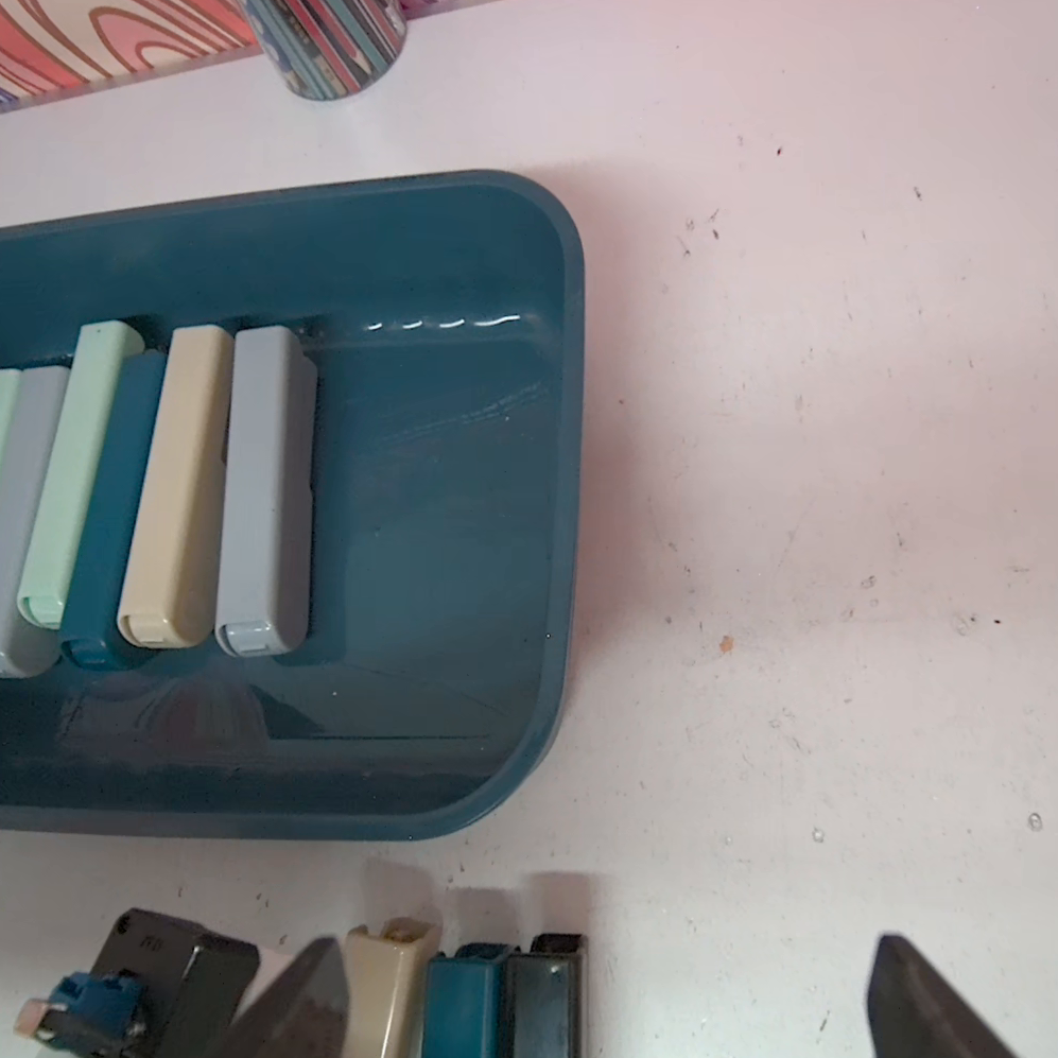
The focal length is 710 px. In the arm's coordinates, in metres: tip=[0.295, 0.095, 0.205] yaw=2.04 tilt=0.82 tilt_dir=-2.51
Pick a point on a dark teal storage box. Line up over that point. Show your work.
Dark teal storage box: at (382, 733)
Where the gripper would land: (701, 890)
Gap right in the picture ≈ -0.137 m
Gap up in the picture ≈ 0.056 m
Picture right, in the arm's axes = (cos(yaw), sin(yaw)) = (cos(2.04), sin(2.04)) = (-0.452, 0.892)
Picture up, in the arm's axes = (-sin(yaw), cos(yaw)) = (-0.892, -0.452)
Move = gap right × picture right + gap up × picture up = -0.137 × (-0.452, 0.892) + 0.056 × (-0.892, -0.452) = (0.012, -0.148) m
New position = tip + move = (0.295, 0.095) + (0.012, -0.148) = (0.307, -0.053) m
Length of the move = √(0.012² + (-0.148)²) = 0.148 m
Lined up already (within 0.02 m)? 0.148 ≥ 0.02, so no
